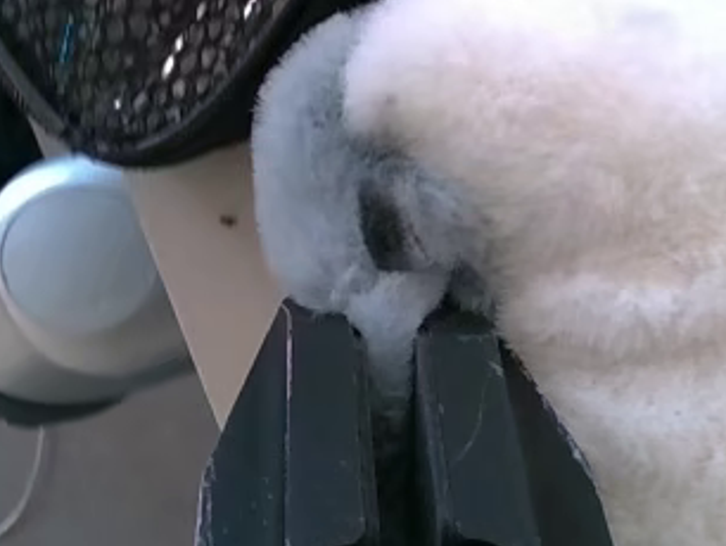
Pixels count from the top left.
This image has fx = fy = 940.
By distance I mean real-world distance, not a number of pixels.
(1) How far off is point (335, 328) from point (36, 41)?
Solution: 8.4cm
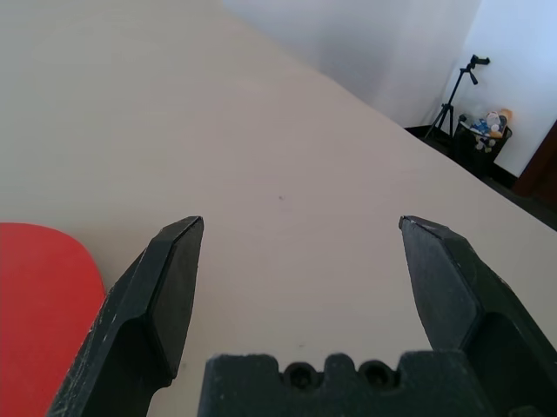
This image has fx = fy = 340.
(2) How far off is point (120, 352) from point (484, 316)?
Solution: 7.8cm
